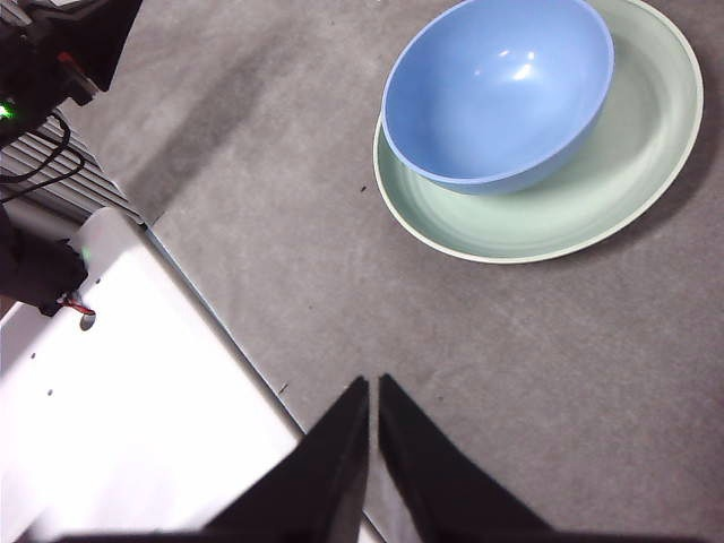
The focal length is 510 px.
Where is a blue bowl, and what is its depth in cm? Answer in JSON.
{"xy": [493, 98], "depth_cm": 34.6}
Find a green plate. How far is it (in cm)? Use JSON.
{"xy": [637, 149], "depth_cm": 30.3}
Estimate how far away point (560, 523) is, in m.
0.260
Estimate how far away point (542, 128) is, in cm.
32.9
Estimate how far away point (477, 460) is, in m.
0.286
